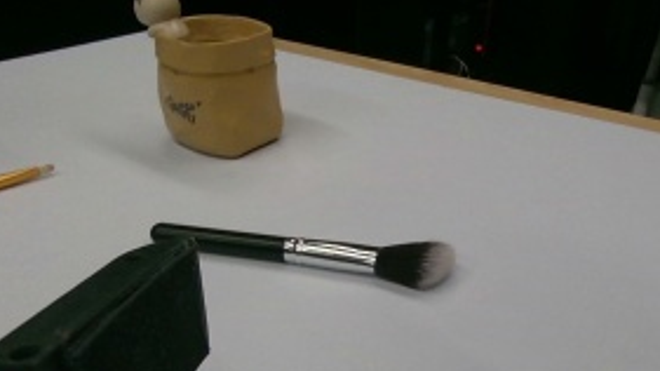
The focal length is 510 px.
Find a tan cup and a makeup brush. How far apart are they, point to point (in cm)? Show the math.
Tan cup: pixel (219, 99), depth ≈ 32.2 cm
Makeup brush: pixel (414, 264), depth ≈ 23.0 cm
Gap in the image plane ≈ 15.7 cm
Depth gap = 32.2 - 23.0 = 9.2 cm
Total distance = √(gap in the image plane² + depth gap²) = √(15.7² + 9.2²) = 18.2 cm
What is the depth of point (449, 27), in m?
1.930
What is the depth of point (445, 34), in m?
1.926
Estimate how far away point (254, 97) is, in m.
0.334
